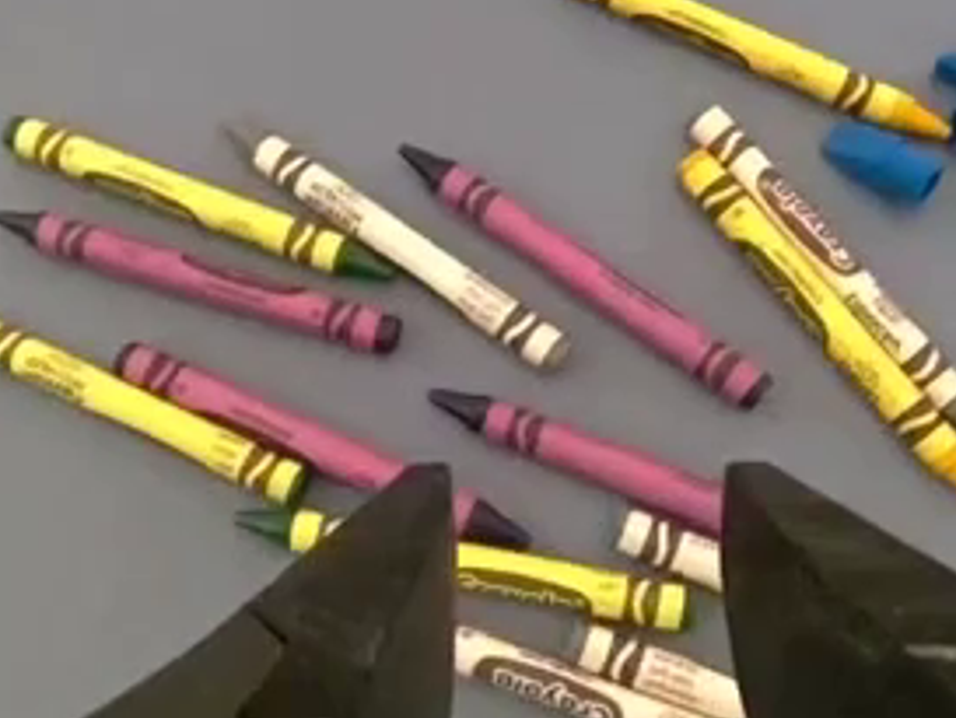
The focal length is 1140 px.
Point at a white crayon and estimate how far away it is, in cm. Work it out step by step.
Position in the image: (288, 166)
Opposite edges: (226, 123), (561, 358)
Span in pixels = √((561 − 226)² + (358 − 123)²) = 409 px
Actual span ≈ 9.2 cm
Distance from the camera = focal length × actual span ÷ span in pixels = 1140 × 9.2 ÷ 409 = 25.6 cm
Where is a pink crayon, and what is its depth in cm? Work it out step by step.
Position in the image: (467, 194)
Opposite edges: (400, 149), (762, 396)
Span in pixels = √((762 − 400)² + (396 − 149)²) = 438 px
Actual span ≈ 9.2 cm
Distance from the camera = focal length × actual span ÷ span in pixels = 1140 × 9.2 ÷ 438 = 23.9 cm
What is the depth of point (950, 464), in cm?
22.2
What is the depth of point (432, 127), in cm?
25.2
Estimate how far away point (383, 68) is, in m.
0.256
